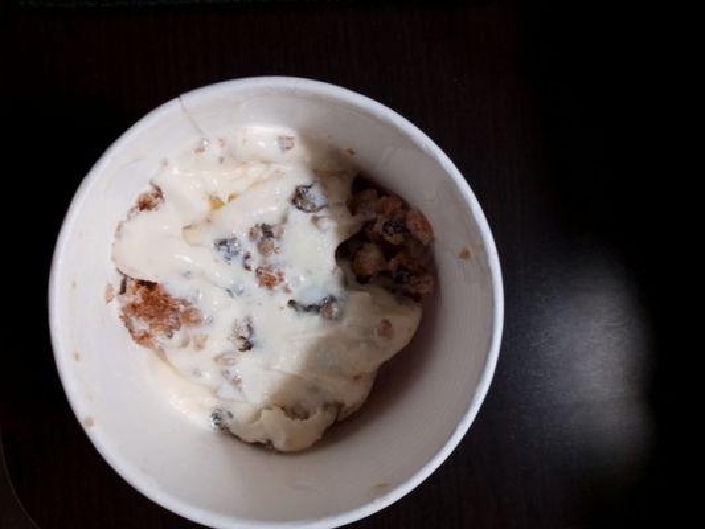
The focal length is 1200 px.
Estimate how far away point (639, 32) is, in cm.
27.0
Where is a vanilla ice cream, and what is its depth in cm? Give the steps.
Pixel: (258, 284)
Edge pixels: (197, 147), (324, 430)
Size in pixels = sqrt((324 - 197)^2 + (430 - 147)^2) = 310 px
True size: about 6.2 cm
Distance from the camera = focal length * true size / size in pixels = 1200 * 6.2 / 310 = 24.0 cm
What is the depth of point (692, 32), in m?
0.272
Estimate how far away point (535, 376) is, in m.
0.265
